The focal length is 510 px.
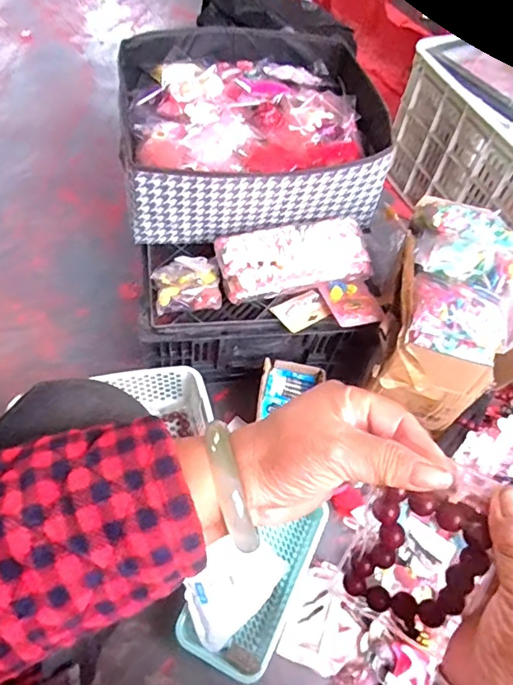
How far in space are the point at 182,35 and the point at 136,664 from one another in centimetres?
98.0

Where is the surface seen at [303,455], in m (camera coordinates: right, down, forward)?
(0.024, 0.057, 0.256)

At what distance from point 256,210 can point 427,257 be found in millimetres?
261

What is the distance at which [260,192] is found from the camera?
73.9 centimetres

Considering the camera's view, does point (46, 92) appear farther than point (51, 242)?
Yes

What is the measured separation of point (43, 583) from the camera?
242 mm

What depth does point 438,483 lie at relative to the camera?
9.98 inches

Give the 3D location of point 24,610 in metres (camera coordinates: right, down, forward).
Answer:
(-0.110, 0.127, 0.242)

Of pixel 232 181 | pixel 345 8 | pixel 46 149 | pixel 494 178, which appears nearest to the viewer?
pixel 232 181

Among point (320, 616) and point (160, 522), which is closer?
point (160, 522)

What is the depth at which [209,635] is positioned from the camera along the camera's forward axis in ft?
2.261

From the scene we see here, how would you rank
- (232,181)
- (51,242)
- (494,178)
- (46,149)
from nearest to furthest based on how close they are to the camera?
(232,181) < (494,178) < (51,242) < (46,149)

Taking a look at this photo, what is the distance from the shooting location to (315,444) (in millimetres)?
257

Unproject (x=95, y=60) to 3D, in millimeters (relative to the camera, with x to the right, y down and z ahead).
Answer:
(-462, -807, 1461)

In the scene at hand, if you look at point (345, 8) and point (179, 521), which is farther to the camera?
point (345, 8)

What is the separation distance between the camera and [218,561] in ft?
2.192

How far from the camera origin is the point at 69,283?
1087 millimetres

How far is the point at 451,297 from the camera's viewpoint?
27.70 inches

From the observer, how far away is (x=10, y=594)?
240mm

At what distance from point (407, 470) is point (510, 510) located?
0.049 m

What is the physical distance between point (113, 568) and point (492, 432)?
2.641ft

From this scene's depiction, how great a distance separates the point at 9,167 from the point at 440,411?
1060mm

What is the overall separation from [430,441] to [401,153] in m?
1.103
